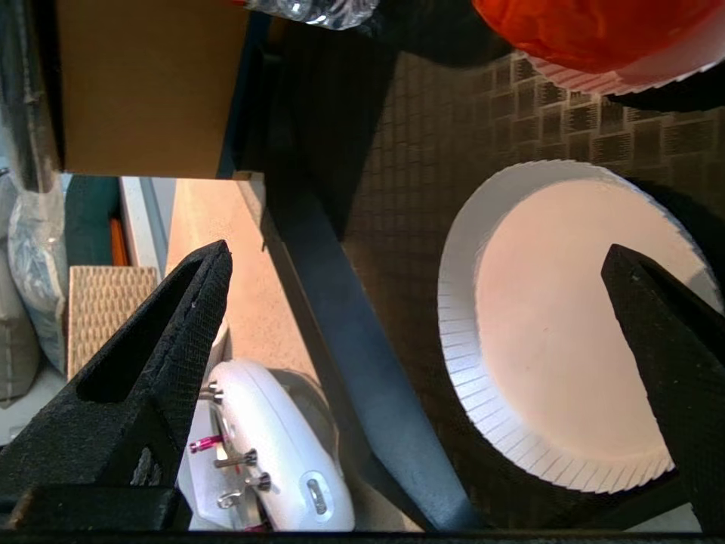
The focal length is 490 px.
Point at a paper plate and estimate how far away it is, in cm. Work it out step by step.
Location: (540, 361)
Opposite edges: (523, 469), (615, 175)
Apparent span = √((615 − 523)² + (469 − 175)²) = 308 px
Actual span ≈ 10.4 cm
Depth = focal length × actual span / apparent span = 490 × 10.4 / 308 = 16.5 cm
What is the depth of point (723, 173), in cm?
12.3
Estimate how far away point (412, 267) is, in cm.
23.8
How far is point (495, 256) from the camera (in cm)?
18.5
